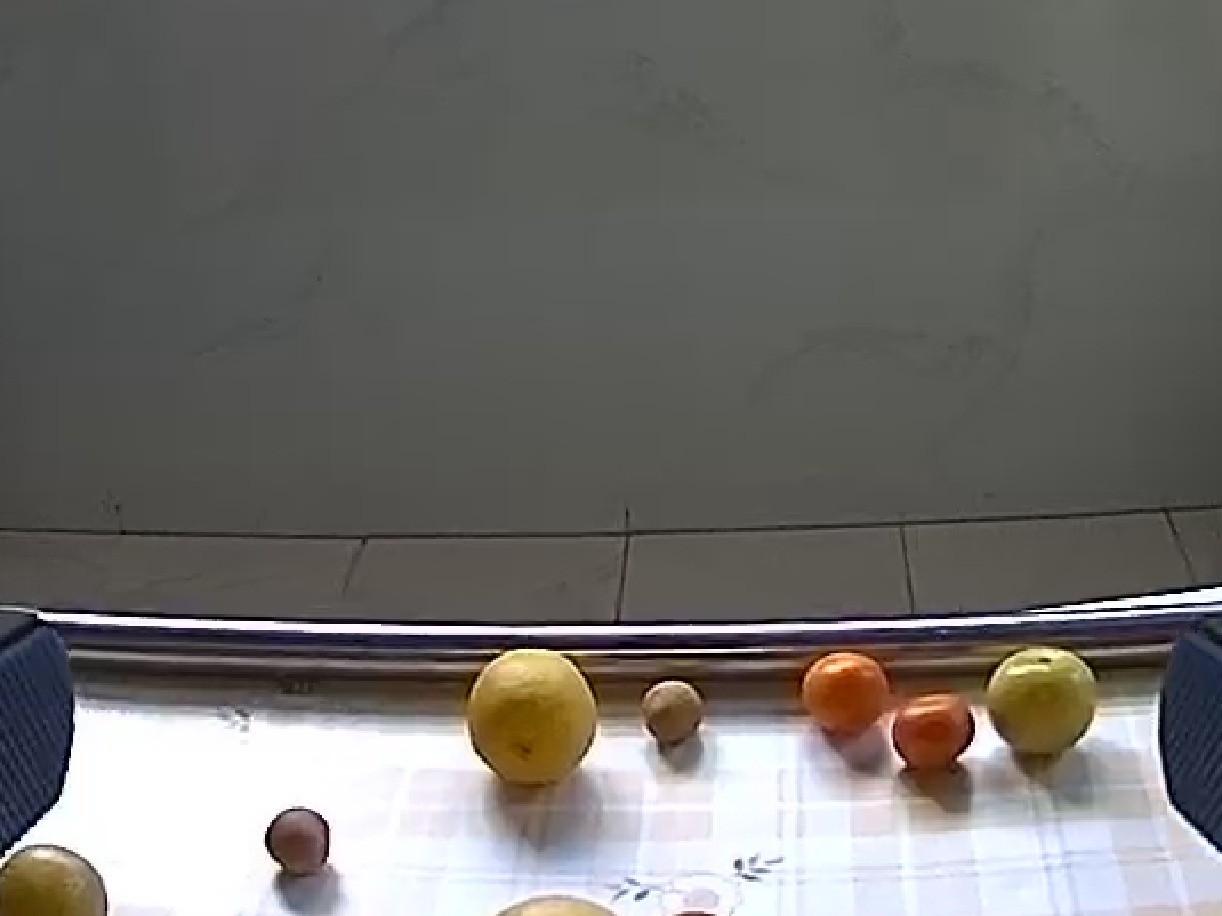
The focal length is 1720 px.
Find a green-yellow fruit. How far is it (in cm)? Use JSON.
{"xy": [1040, 697], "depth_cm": 67.9}
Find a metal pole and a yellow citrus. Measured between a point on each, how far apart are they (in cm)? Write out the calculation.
Metal pole: pixel (622, 643), depth ~ 77.2 cm
Yellow citrus: pixel (531, 713), depth ~ 68.6 cm
Offset across the image ~ 3.9 cm
Depth offset = 77.2 - 68.6 = 8.6 cm
Straight-line distance = sqrt(offset across the image**2 + depth offset**2) = sqrt(3.9**2 + 8.6**2) = 9.4 cm
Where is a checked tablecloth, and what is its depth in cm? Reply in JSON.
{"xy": [987, 892], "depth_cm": 61.4}
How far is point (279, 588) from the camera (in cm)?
180.5
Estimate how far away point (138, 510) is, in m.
1.923
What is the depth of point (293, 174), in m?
1.780
